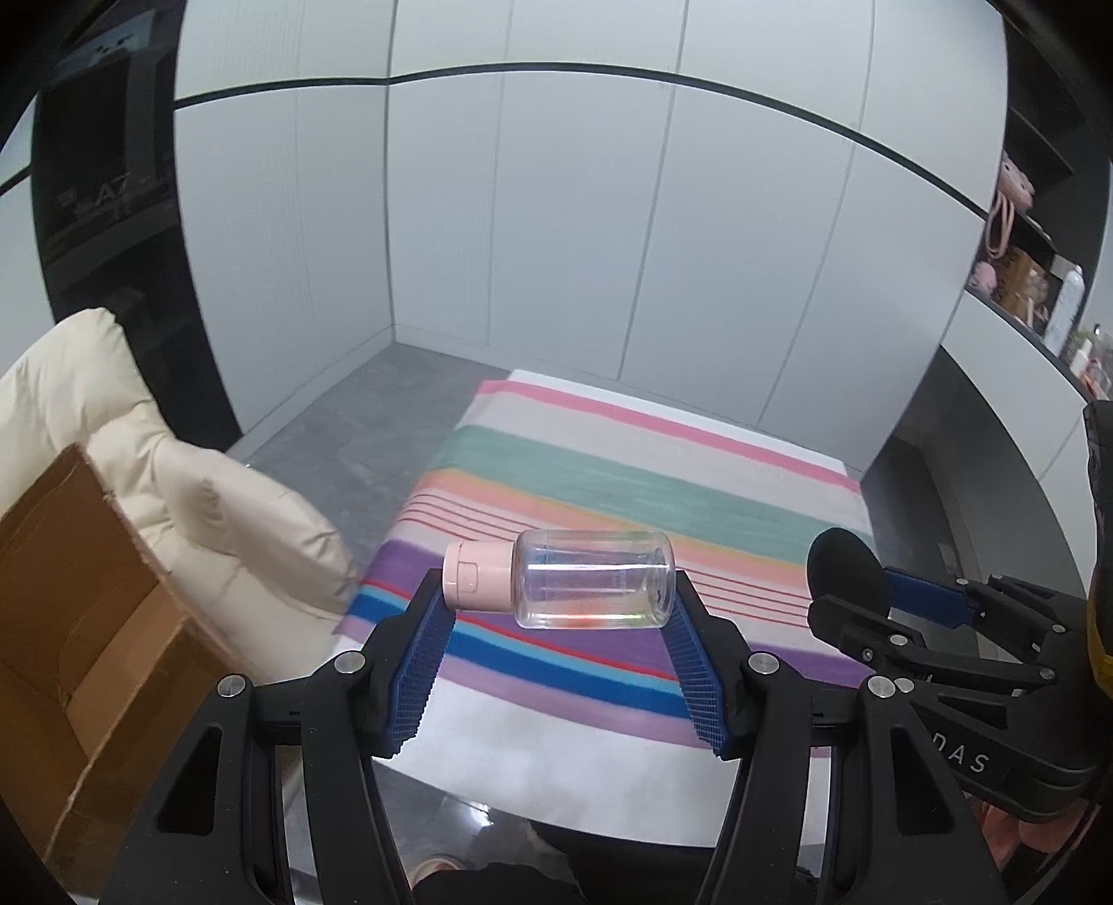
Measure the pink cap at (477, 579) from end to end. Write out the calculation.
True size ≈ 1.9 cm
Edges: (477, 609), (478, 541)
Apparent size = sqrt((478 - 477)^2 + (609 - 541)^2) = 68 px
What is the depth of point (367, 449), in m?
1.15
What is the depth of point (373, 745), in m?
0.06
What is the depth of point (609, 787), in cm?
25.9
